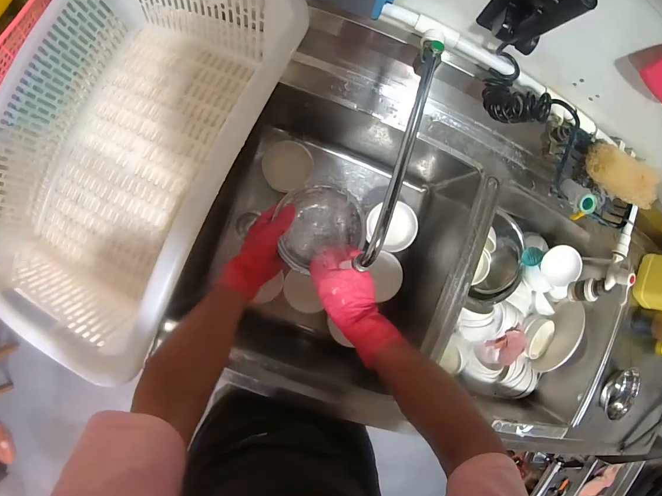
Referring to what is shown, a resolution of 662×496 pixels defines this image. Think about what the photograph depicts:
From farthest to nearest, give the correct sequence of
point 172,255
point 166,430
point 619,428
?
point 619,428 > point 172,255 > point 166,430

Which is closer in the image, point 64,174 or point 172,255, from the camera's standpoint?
point 172,255

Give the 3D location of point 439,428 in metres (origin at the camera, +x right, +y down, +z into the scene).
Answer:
(0.123, 0.204, 0.358)

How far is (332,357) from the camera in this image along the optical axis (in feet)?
2.62

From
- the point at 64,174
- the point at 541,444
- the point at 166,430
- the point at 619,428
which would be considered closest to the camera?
the point at 166,430

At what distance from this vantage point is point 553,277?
76.9 centimetres

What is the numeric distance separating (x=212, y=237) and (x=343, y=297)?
0.41 metres

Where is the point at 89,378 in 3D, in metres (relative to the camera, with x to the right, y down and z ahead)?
(-0.286, 0.156, 0.338)

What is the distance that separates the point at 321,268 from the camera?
1.830 ft

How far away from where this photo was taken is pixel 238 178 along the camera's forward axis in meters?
0.81

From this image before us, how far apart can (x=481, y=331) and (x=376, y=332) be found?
453 mm

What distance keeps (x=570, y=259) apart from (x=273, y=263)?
0.70 meters

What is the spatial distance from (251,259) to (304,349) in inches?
14.39

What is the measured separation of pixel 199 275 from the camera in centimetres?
80.4

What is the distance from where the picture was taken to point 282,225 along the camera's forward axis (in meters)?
0.58

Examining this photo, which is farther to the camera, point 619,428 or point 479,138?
point 619,428

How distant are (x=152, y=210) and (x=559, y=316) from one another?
101.6 centimetres

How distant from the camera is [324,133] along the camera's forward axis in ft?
2.66

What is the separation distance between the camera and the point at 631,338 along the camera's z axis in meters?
0.66

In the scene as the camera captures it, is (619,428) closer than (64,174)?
No

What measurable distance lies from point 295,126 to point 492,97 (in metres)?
0.50

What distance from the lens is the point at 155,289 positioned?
35.8 centimetres

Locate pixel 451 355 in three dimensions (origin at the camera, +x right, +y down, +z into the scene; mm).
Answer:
(298, 267, 830)
